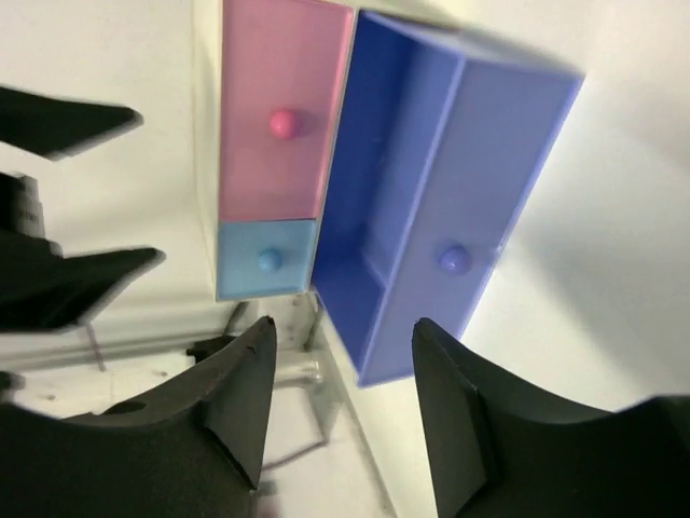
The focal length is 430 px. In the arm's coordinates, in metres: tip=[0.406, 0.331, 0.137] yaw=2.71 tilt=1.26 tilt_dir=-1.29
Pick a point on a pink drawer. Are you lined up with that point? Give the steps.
Pink drawer: pixel (286, 48)
Spot straight below the gripper: (597, 299)
Gap right in the picture: about -0.121 m
Gap up in the picture: about 0.148 m
Picture right, in the arm's axes = (cos(yaw), sin(yaw)) = (cos(2.71), sin(2.71)) = (-0.908, 0.418)
Picture up, in the arm's axes = (-sin(yaw), cos(yaw)) = (-0.418, -0.908)
Move = gap right * picture right + gap up * picture up = -0.121 * (-0.908, 0.418) + 0.148 * (-0.418, -0.908) = (0.048, -0.185) m
Goal = tip + move = (0.406, 0.331) + (0.048, -0.185) = (0.454, 0.146) m
Length of the move = sqrt(0.048^2 + (-0.185)^2) = 0.191 m
Lined up (within 0.02 m)? 0.191 >= 0.02, so no
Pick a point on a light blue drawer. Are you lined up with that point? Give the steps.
Light blue drawer: pixel (264, 256)
Spot straight below the gripper: (597, 299)
Gap right in the picture: about -0.203 m
Gap up in the picture: about 0.019 m
Picture right, in the arm's axes = (cos(yaw), sin(yaw)) = (cos(2.71), sin(2.71)) = (-0.908, 0.418)
Picture up, in the arm's axes = (-sin(yaw), cos(yaw)) = (-0.418, -0.908)
Move = gap right * picture right + gap up * picture up = -0.203 * (-0.908, 0.418) + 0.019 * (-0.418, -0.908) = (0.176, -0.102) m
Goal = tip + move = (0.406, 0.331) + (0.176, -0.102) = (0.582, 0.229) m
Length of the move = sqrt(0.176^2 + (-0.102)^2) = 0.203 m
Lined up (within 0.02 m)? 0.203 >= 0.02, so no
